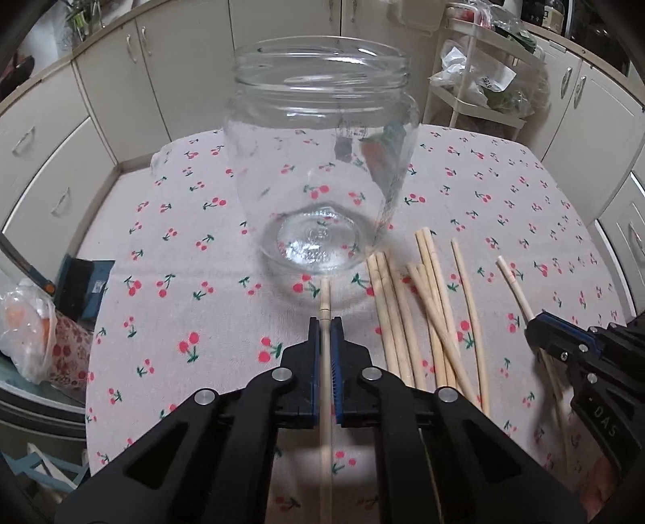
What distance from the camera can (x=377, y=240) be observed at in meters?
0.162

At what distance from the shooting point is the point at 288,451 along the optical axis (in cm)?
9.5

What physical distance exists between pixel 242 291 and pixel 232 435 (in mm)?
98

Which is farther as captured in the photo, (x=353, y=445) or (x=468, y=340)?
(x=468, y=340)

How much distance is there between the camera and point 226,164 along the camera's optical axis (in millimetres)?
209

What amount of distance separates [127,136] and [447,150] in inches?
50.95

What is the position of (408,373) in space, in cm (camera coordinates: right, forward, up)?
(4.6, 11.7, -5.9)

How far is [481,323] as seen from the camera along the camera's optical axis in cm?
13.1

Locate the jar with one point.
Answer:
(323, 161)

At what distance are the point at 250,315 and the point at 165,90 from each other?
3.527 feet

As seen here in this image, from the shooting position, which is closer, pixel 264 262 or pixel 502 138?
pixel 264 262

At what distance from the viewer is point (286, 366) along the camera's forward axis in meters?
0.088

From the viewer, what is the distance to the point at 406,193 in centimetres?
19.1

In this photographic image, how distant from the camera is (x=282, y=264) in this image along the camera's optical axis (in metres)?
0.152

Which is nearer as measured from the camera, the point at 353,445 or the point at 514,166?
the point at 353,445

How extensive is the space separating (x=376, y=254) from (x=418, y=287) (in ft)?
0.114

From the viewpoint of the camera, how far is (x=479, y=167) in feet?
0.715

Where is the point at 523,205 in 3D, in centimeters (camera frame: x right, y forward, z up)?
(21.2, 19.1, 6.0)
